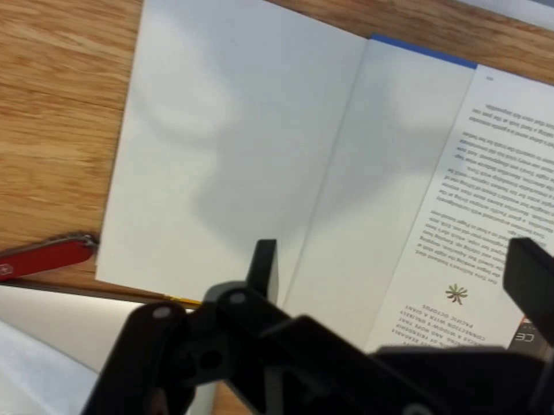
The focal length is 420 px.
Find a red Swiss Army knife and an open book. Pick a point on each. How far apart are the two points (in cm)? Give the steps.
Red Swiss Army knife: at (34, 261), depth: about 33.2 cm
Open book: at (355, 184), depth: about 33.7 cm
Offset across the image: about 25.8 cm
Depth offset = 33.7 - 33.2 = 0.5 cm
Total distance = sqrt(offset across the image^2 + depth offset^2) = sqrt(25.8^2 + 0.5^2) = 25.8 cm
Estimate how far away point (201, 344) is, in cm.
11.1
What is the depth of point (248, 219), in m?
0.35
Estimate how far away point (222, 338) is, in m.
0.11
